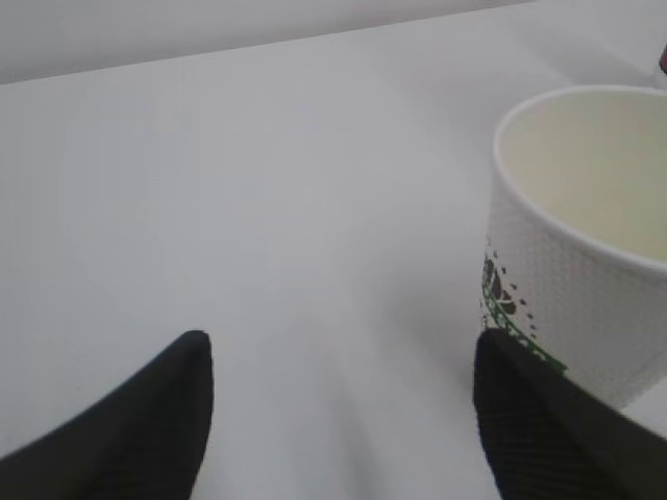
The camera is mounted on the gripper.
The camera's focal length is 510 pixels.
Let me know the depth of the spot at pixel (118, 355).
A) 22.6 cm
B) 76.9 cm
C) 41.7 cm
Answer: A) 22.6 cm
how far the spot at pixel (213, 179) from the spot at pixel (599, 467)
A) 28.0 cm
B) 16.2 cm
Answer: A) 28.0 cm
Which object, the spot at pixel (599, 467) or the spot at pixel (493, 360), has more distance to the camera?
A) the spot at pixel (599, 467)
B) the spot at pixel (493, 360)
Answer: B) the spot at pixel (493, 360)
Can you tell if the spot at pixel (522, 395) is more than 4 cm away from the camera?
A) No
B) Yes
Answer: B) Yes
